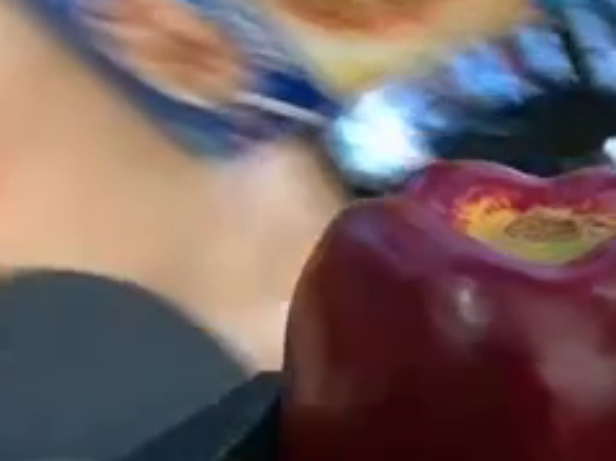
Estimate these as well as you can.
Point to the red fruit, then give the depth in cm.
(534, 441), 7.3 centimetres
